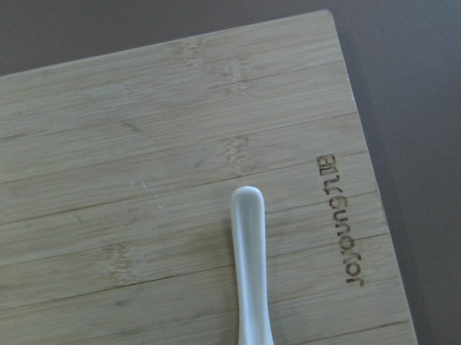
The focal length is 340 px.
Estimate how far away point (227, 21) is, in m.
0.210
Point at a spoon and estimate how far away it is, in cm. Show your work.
Position in the image: (247, 205)
Endpoints: (235, 266), (265, 265)
Size in the image = sqrt((265 - 235)^2 + (266 - 265)^2) = 30 px
Actual size: about 1.6 cm
Distance from the camera = focal length * actual size / size in the image = 340 * 1.6 / 30 = 18.1 cm
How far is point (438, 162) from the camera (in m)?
0.196
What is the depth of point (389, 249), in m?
0.183
